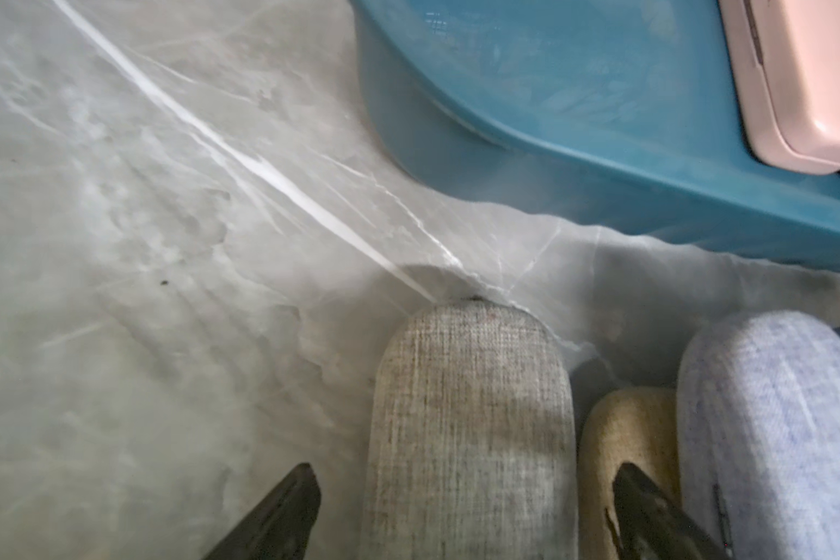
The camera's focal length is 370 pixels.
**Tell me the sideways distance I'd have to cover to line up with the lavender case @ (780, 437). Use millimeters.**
Approximately 74 millimeters to the right.

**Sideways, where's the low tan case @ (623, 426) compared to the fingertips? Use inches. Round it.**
About 2 inches to the right.

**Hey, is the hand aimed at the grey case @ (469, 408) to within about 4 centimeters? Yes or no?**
Yes

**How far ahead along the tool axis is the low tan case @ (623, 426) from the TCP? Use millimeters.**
25 millimeters.

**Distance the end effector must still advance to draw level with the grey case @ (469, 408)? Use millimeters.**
8 millimeters ahead.

